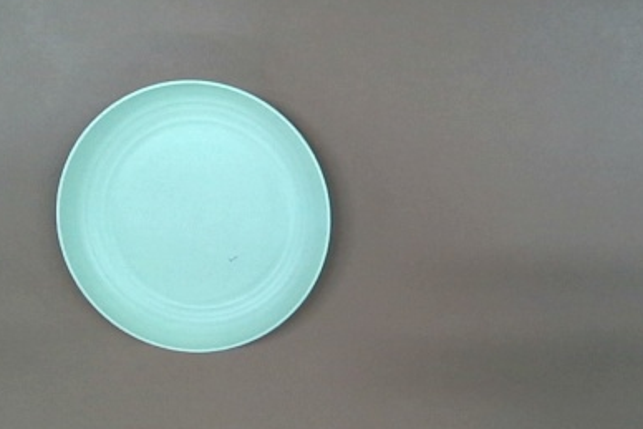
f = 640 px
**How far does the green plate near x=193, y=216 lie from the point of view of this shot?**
0.544 m.

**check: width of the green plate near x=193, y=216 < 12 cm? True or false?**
False.

